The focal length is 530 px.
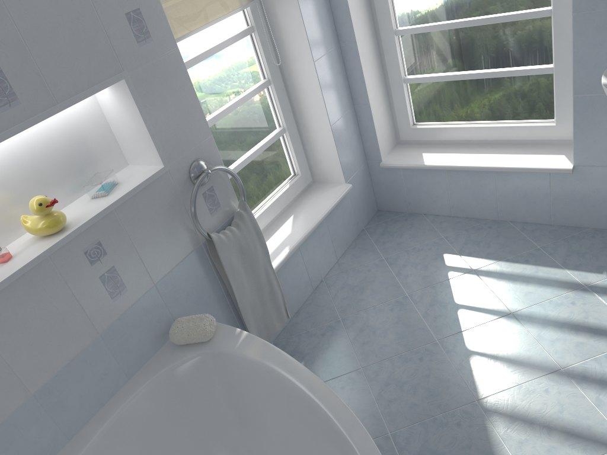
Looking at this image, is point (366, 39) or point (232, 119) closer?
point (232, 119)

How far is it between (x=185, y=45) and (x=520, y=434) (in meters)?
1.89

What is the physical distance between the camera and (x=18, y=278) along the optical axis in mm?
1463

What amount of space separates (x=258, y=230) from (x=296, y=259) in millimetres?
422

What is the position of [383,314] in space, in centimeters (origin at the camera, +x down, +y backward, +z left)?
(40, -239, -36)

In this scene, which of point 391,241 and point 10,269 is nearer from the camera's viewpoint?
point 10,269

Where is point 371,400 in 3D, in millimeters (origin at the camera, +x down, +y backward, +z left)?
(661, -2011, -260)

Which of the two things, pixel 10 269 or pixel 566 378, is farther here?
pixel 566 378

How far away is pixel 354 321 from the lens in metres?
2.40

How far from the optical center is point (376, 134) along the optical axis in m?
2.85

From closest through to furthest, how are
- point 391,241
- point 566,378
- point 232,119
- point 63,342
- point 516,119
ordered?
point 63,342
point 566,378
point 232,119
point 516,119
point 391,241

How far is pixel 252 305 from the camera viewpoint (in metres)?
2.19

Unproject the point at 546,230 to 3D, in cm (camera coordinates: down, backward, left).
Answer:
(1, -257, -119)

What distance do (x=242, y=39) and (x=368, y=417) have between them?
1.69 meters

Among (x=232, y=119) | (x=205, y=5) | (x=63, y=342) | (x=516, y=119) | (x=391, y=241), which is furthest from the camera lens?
(x=391, y=241)

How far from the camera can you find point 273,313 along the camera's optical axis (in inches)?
90.3

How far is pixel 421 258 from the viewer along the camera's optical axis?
8.72ft

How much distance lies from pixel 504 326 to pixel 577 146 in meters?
0.87

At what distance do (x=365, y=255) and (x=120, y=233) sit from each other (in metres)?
1.44

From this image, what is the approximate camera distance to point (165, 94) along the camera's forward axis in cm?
181

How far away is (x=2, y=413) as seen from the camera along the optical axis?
4.80 ft

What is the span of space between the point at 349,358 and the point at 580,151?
1.36 metres

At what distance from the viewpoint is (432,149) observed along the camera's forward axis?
288 cm
